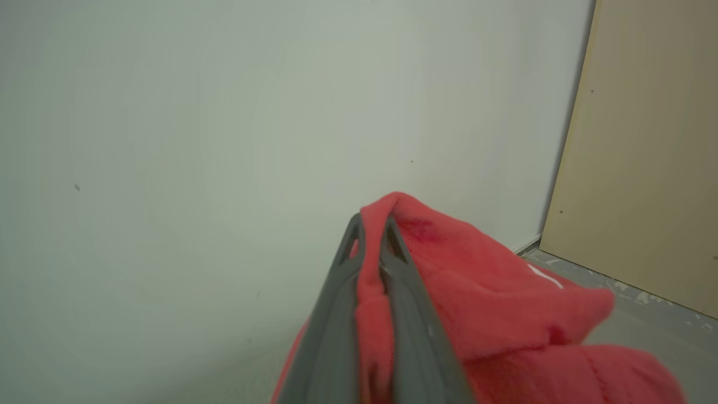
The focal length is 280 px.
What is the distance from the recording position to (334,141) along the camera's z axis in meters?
0.530

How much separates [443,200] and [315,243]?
0.390 m

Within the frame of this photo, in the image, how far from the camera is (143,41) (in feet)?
1.098

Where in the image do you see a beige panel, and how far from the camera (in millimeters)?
(653, 155), 826 millimeters

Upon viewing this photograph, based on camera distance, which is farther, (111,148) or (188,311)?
(188,311)

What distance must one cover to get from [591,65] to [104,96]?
1313 millimetres

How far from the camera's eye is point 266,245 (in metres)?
0.492

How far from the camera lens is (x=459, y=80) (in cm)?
66.0

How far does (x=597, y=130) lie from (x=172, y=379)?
138.3 cm

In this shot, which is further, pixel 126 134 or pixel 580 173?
pixel 580 173

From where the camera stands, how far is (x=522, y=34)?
75.0cm

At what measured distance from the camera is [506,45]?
28.68 inches

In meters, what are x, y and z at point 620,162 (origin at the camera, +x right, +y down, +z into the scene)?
(0.894, -0.135, 0.903)

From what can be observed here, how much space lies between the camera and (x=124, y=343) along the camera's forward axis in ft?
1.269

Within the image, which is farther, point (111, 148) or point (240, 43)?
point (240, 43)

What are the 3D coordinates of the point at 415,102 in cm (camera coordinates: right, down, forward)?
(12.7, -22.4, 62.7)

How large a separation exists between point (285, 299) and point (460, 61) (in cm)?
65.9

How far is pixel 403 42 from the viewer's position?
56.1 cm
